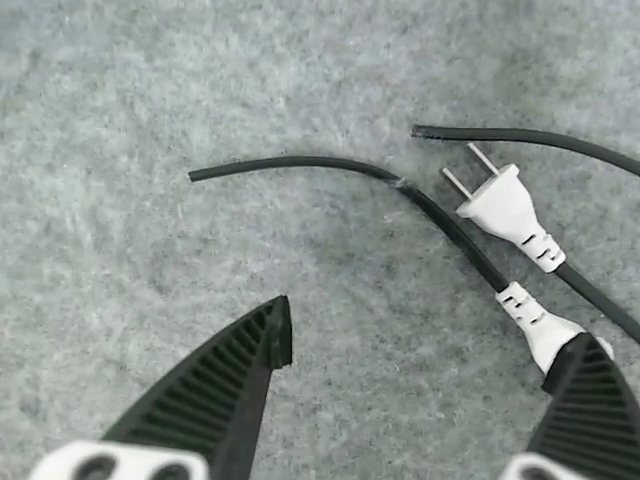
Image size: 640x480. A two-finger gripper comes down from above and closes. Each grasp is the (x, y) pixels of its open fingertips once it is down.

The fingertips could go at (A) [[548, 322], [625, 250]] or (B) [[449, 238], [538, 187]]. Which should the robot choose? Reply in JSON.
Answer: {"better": "B", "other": "slips"}

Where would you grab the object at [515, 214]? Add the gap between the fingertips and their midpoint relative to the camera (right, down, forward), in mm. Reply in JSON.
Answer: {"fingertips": [[445, 288], [572, 146]], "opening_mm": 71, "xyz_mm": [66, -8, 166]}

